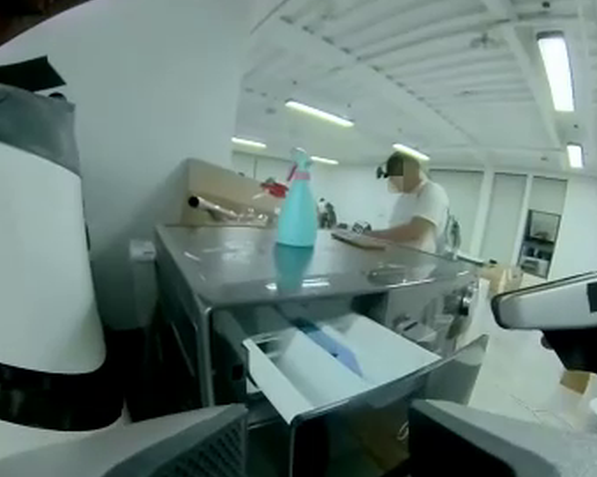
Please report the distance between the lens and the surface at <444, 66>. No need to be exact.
Around 2.3 meters.
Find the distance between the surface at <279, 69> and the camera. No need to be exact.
Around 3.2 meters.
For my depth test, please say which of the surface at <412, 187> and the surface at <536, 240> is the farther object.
The surface at <536, 240>.
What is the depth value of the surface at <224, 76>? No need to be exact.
Around 1.6 meters.
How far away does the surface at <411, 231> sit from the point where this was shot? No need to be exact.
Around 1.4 meters.
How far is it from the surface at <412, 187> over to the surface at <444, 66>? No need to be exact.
Around 1.9 meters.
